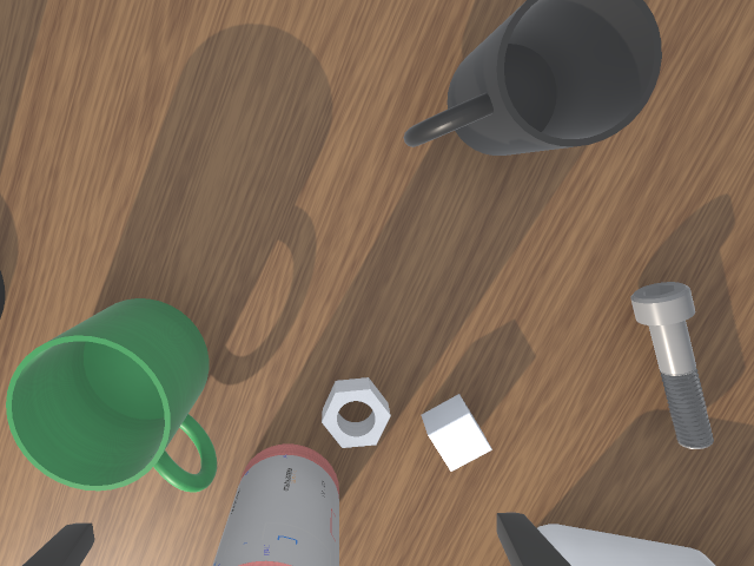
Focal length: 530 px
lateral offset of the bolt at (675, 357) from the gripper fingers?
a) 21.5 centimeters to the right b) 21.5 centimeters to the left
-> a
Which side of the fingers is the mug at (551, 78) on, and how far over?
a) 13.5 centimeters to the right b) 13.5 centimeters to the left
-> a
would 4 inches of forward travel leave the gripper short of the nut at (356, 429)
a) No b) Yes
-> b
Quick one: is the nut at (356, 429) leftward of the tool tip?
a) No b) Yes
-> a
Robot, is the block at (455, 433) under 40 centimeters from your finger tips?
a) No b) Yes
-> b
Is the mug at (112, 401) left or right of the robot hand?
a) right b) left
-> b
